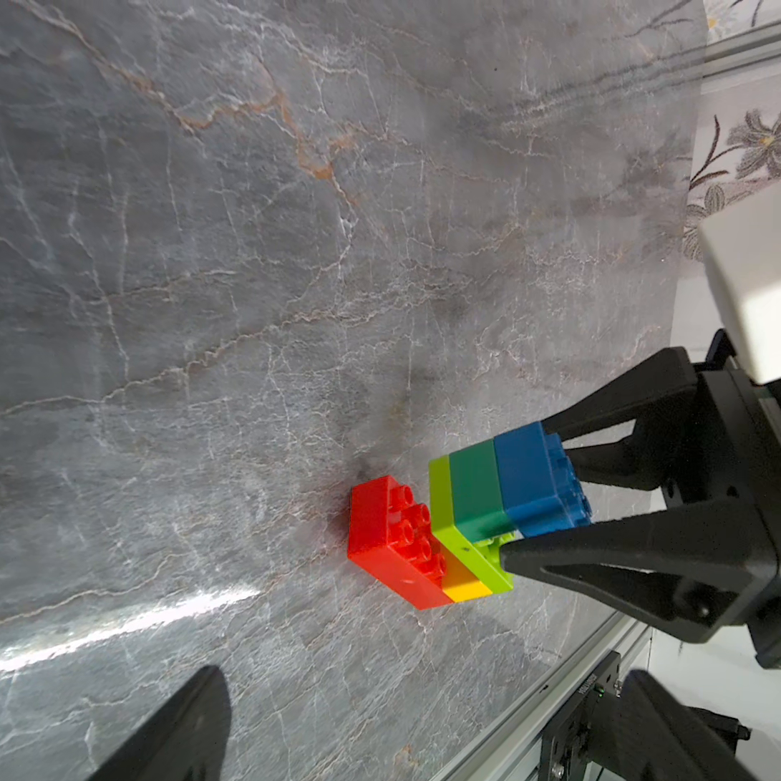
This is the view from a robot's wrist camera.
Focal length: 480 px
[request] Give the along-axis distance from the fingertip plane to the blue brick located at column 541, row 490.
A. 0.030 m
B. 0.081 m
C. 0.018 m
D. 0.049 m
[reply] B.
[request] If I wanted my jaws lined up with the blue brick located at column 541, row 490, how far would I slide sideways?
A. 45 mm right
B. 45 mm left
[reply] A.
